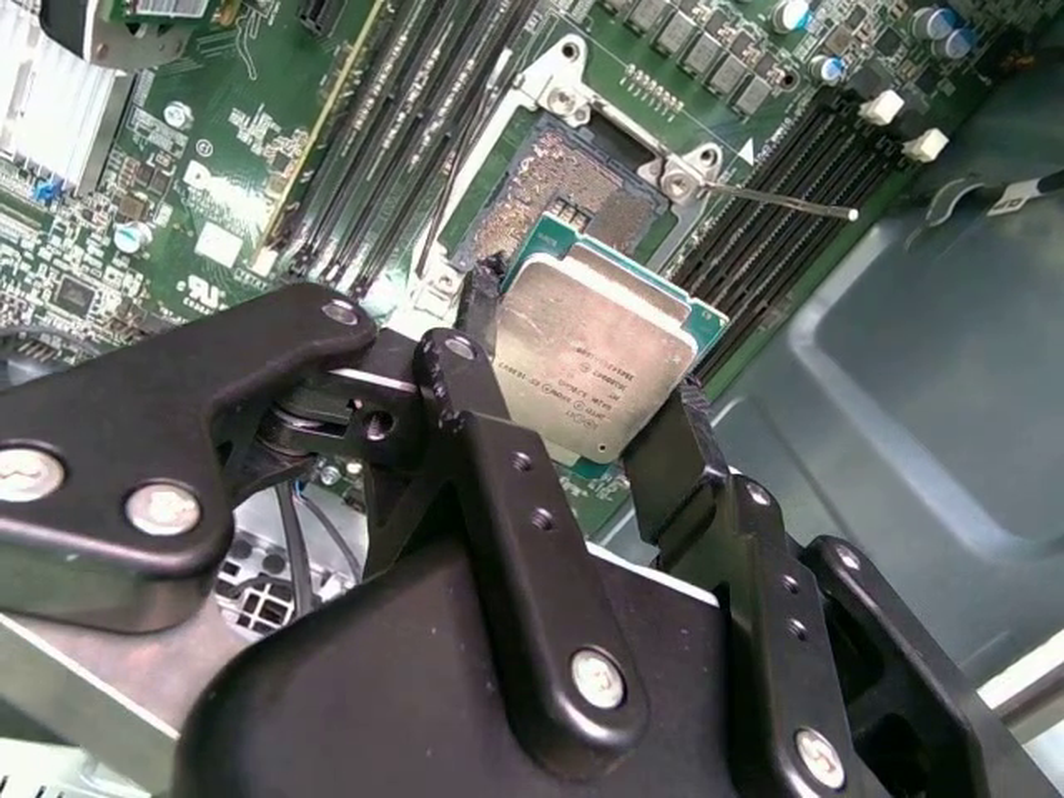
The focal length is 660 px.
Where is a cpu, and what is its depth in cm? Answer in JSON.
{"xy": [596, 353], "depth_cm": 14.2}
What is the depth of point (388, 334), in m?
0.118
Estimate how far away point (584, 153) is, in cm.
21.2
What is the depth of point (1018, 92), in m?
0.200
